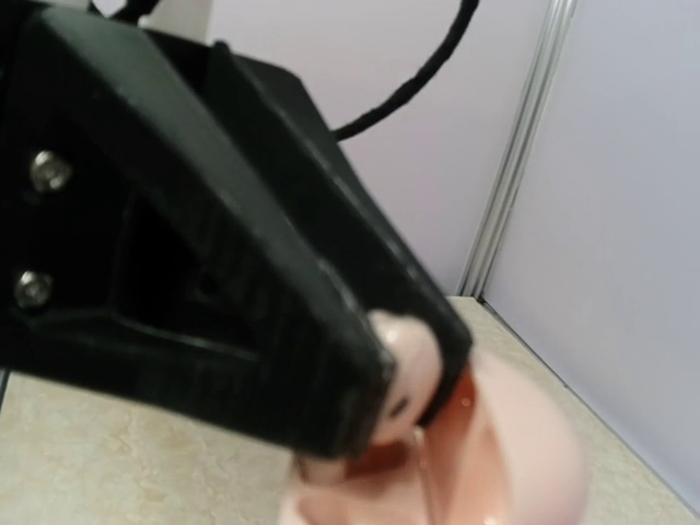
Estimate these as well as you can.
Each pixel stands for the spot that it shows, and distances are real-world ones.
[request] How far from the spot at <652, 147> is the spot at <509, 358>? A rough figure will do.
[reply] ~14 inches
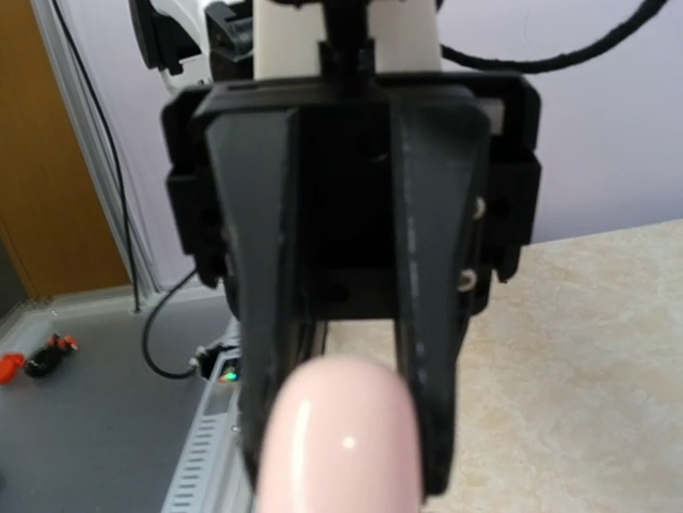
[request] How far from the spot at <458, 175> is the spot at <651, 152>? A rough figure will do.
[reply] ~30 inches
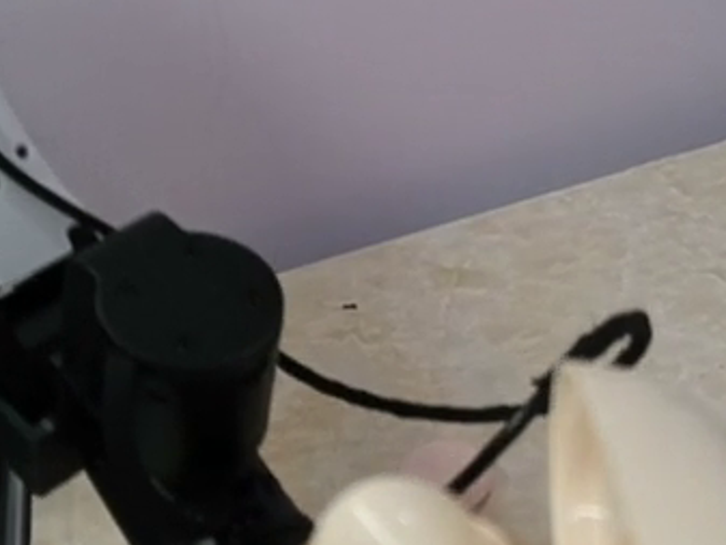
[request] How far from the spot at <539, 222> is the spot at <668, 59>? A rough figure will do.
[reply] ~8 inches
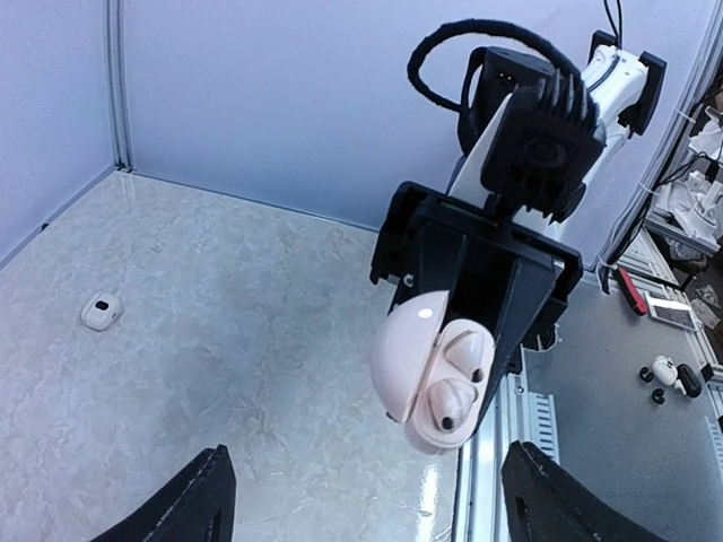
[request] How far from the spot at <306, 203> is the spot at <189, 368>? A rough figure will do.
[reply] ~17 inches
